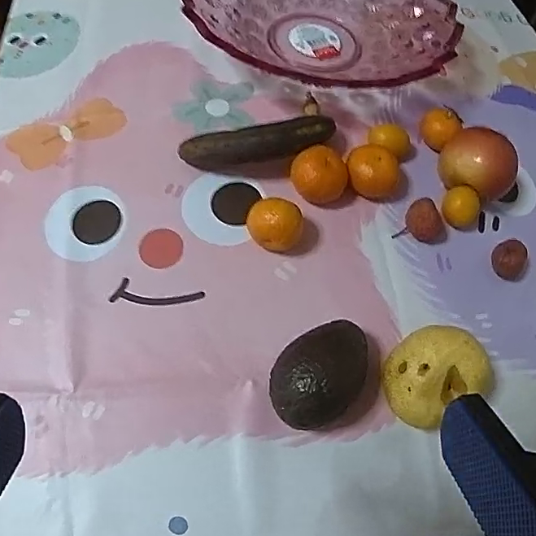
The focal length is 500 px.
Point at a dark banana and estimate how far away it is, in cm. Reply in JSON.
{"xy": [257, 142], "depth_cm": 36.7}
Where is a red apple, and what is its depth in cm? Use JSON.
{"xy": [477, 158], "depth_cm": 35.2}
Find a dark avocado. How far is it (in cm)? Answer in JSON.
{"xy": [318, 372], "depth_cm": 28.8}
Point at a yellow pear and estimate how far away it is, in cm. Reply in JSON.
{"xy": [436, 372], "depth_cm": 28.0}
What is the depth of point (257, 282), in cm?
36.4
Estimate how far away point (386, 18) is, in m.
0.474
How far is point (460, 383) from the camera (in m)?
0.285
